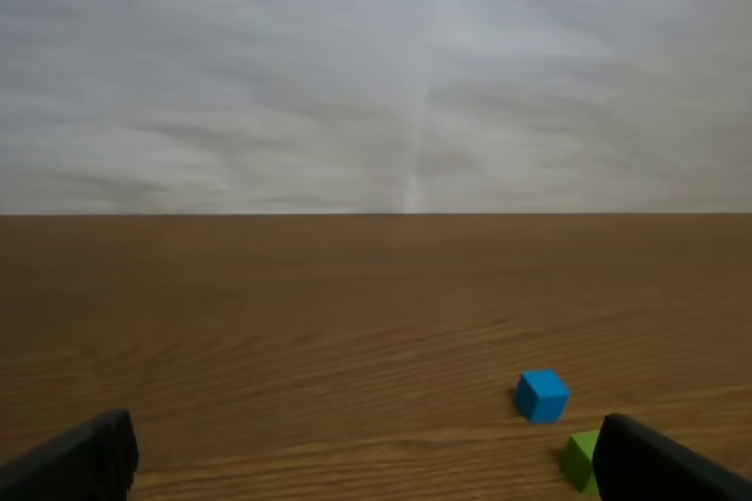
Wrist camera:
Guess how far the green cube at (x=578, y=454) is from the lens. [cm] 31.1 cm
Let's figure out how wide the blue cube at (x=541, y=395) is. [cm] 3.8 cm
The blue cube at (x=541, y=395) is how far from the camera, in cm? 34.8 cm
